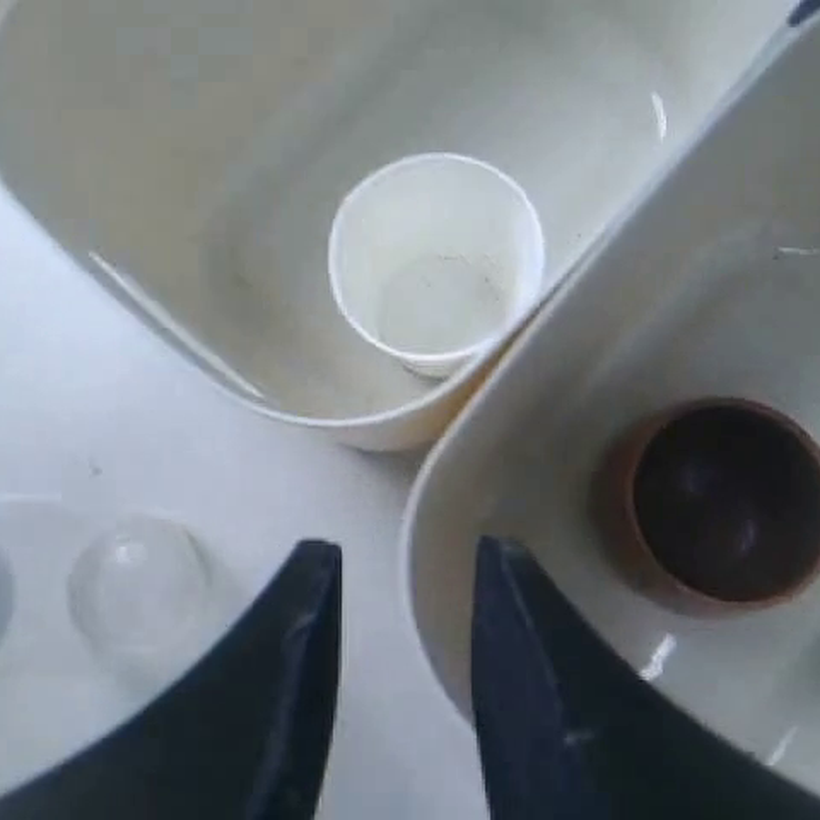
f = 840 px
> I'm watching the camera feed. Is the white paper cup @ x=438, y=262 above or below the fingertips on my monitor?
Above.
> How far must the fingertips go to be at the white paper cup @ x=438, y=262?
10.2 inches.
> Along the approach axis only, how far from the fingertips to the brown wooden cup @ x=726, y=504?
7.3 inches.
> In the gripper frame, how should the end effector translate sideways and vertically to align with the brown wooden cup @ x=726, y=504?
Right 4.9 inches, then down 3.5 inches.
